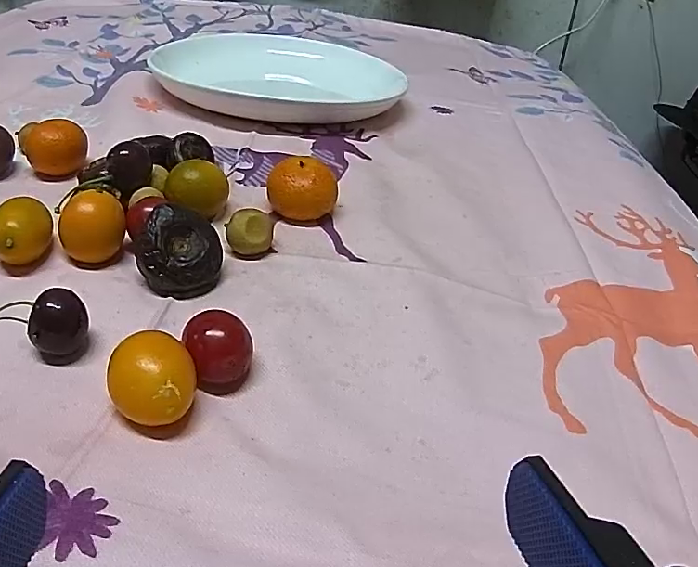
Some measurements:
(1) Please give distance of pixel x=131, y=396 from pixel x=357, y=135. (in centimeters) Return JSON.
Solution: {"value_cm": 34.5}
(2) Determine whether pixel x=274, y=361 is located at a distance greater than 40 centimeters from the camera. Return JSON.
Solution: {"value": false}
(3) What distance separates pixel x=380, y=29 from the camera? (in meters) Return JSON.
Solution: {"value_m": 0.852}
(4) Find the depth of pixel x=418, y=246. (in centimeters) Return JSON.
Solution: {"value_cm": 34.7}
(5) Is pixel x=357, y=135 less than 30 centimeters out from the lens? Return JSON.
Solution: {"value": false}
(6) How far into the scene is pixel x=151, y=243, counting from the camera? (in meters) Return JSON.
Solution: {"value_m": 0.264}
